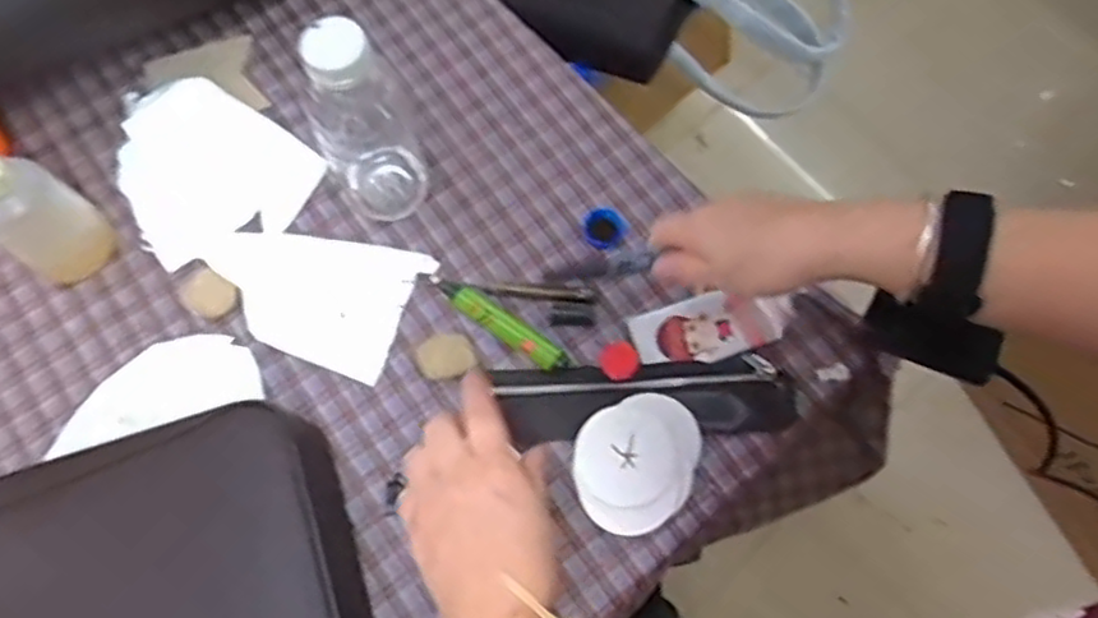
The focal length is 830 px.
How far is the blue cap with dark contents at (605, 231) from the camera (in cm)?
64.5
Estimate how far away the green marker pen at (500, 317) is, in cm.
61.2
